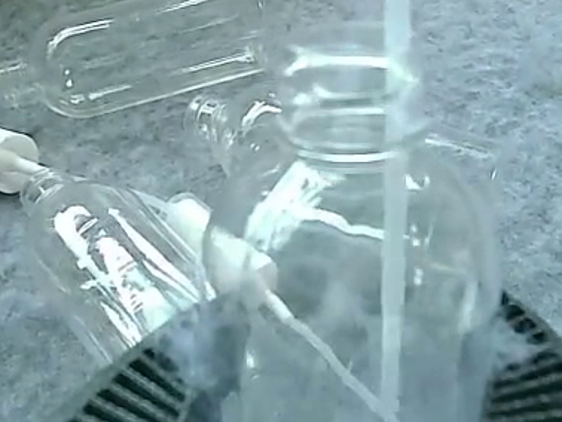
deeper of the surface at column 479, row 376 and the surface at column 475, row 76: surface at column 475, row 76
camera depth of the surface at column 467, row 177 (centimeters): 25.1
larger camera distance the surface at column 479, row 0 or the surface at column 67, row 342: surface at column 479, row 0
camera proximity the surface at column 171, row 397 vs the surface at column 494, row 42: surface at column 171, row 397
